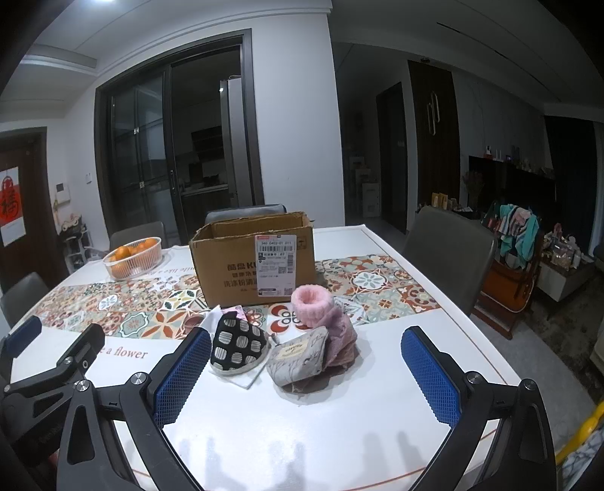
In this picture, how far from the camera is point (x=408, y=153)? 2.44 m
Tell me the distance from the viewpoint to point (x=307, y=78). 1.28 m
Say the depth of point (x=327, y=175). 1.58 m
